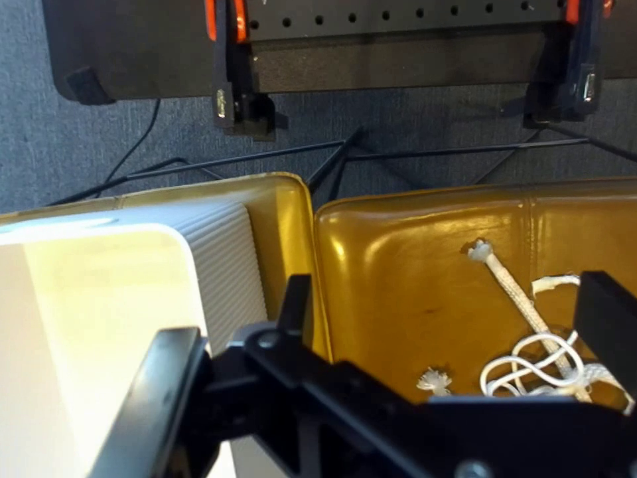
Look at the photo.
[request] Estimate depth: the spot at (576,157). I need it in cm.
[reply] 106.2 cm
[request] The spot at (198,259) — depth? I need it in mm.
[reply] 369 mm
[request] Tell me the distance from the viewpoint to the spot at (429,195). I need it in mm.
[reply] 517 mm
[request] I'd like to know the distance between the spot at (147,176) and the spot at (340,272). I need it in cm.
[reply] 94.8 cm
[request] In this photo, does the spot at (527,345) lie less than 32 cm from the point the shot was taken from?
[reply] No
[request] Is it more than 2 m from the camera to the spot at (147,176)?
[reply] No
